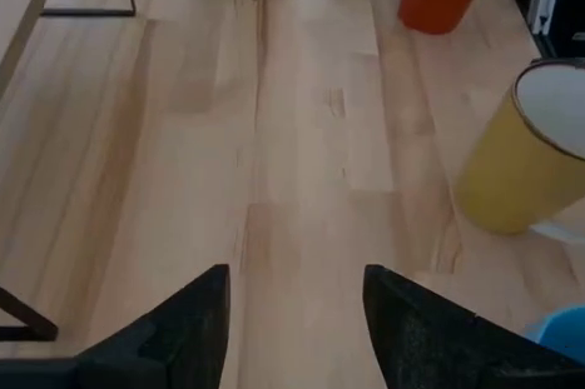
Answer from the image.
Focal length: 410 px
Question: If someone said the camera shows the yellow-patterned mug on the gripper's right, would you agree or disagree?
Answer: agree

Question: Someone who gets it right says the yellow-patterned mug is on which side of the gripper in the camera view, left or right?
Answer: right

